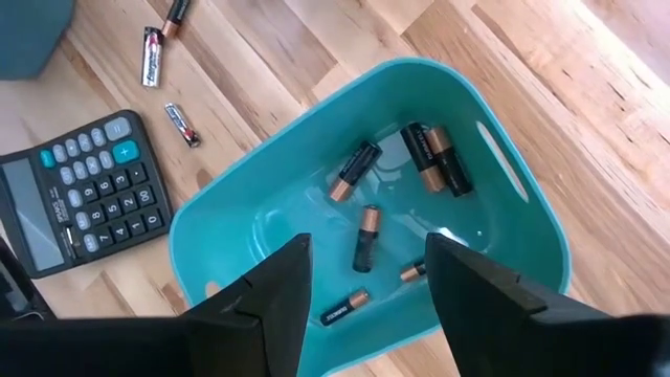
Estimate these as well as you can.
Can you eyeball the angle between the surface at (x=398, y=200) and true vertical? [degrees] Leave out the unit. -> 88
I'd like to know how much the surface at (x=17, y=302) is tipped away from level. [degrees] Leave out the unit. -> 42
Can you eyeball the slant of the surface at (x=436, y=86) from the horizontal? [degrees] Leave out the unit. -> 76
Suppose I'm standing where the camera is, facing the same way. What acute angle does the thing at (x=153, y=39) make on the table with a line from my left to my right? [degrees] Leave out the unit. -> 81
